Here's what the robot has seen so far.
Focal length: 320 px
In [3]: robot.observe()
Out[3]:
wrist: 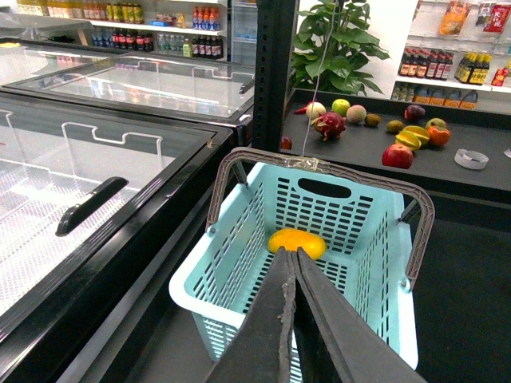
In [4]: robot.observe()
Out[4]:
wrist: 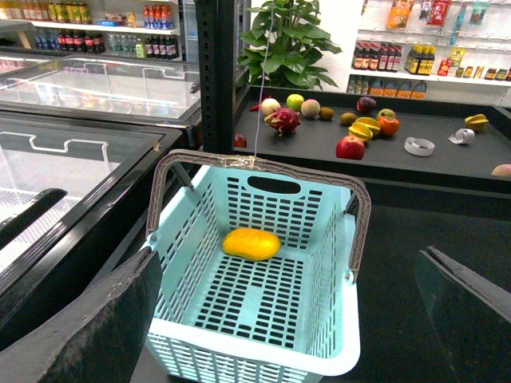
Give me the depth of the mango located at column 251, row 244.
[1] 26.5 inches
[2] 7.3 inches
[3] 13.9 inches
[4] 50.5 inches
[1] 26.5 inches
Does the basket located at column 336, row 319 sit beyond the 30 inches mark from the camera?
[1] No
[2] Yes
[1] No
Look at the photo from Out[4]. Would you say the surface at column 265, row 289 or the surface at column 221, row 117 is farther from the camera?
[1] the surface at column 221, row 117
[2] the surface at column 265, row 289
[1] the surface at column 221, row 117
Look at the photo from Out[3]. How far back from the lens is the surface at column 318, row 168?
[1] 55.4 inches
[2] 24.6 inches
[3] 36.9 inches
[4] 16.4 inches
[4] 16.4 inches
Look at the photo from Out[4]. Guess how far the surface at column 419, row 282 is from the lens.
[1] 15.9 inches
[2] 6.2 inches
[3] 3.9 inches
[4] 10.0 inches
[3] 3.9 inches
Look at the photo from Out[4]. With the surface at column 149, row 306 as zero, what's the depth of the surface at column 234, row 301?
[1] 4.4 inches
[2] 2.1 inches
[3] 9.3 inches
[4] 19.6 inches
[4] 19.6 inches
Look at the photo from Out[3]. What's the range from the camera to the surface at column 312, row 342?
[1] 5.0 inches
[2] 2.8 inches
[2] 2.8 inches
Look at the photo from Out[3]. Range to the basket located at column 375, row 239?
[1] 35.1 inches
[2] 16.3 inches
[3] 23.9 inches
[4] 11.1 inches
[3] 23.9 inches
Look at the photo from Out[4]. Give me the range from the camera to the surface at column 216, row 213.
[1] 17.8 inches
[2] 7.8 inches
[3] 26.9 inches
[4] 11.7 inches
[3] 26.9 inches
